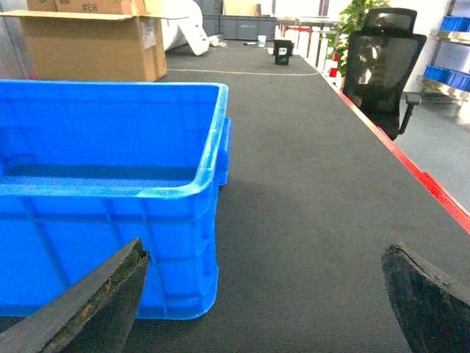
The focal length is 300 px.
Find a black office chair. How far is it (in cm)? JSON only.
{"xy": [382, 66], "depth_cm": 207.1}
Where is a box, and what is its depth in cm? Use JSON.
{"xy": [110, 220], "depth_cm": 22.8}
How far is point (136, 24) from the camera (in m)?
1.050
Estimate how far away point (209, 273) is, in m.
0.297
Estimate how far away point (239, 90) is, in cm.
115.7
